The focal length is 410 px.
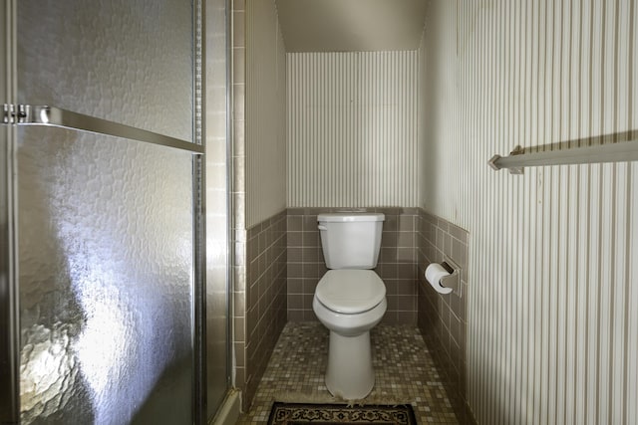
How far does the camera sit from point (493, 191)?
1442mm

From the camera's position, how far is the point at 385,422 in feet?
6.12

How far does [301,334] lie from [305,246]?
643 mm

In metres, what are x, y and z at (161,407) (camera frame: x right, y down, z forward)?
(-0.48, 0.59, 1.25)

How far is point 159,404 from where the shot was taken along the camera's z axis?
48.4 inches

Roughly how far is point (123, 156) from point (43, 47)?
32 cm

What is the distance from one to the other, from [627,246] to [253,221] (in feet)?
5.08

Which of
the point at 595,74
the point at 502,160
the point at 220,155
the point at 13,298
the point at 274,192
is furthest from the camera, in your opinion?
the point at 274,192

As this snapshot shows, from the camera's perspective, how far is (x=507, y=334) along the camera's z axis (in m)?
1.31

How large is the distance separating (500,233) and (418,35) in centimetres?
195

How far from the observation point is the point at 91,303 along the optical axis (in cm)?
91

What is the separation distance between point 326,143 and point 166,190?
6.32 ft

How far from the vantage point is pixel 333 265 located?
287cm

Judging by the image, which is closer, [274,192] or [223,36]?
[223,36]

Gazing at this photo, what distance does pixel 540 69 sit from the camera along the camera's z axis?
1095mm

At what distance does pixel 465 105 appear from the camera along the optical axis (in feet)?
5.95

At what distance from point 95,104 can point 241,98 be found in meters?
0.96

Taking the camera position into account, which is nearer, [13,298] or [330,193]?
[13,298]

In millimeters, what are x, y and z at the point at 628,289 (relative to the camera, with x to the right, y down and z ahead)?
(568, 141, 758)

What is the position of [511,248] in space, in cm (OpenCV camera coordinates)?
(60, 11, 128)

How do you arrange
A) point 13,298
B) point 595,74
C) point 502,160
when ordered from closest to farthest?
point 13,298
point 595,74
point 502,160

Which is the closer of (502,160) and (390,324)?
(502,160)

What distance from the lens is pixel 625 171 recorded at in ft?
2.49
